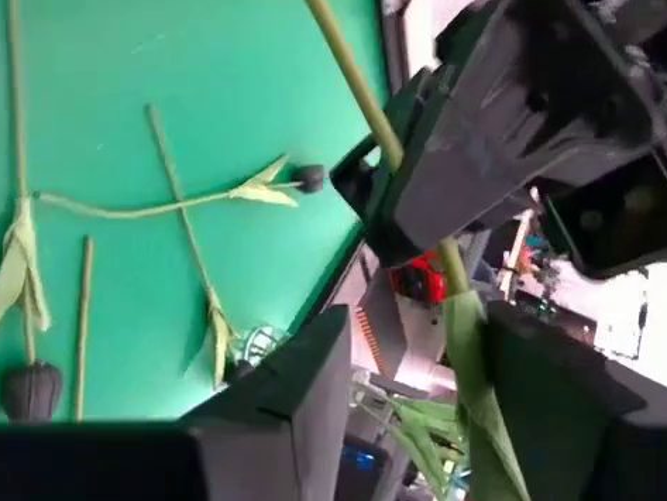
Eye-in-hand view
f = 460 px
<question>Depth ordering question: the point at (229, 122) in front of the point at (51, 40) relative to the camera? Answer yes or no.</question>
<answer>no</answer>
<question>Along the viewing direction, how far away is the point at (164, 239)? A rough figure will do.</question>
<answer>about 41 cm</answer>
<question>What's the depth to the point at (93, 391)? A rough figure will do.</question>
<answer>about 38 cm</answer>
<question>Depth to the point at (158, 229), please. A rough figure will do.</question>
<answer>about 40 cm</answer>
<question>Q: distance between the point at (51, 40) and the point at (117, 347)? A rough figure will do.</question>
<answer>about 23 cm</answer>
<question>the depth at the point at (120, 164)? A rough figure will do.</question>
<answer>about 35 cm</answer>
